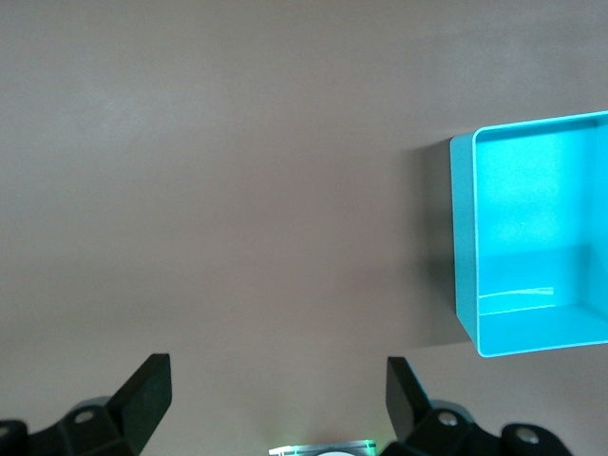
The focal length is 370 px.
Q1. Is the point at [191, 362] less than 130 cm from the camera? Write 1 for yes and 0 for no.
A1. 1

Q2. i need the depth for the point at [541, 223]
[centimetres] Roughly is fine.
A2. 58 cm.

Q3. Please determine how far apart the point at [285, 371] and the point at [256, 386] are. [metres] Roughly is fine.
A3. 0.06 m.

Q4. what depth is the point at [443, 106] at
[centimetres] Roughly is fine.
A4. 54 cm.

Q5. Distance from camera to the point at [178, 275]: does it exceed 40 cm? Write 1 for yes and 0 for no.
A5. 1

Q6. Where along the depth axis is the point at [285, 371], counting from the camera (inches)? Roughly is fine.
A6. 25 in.

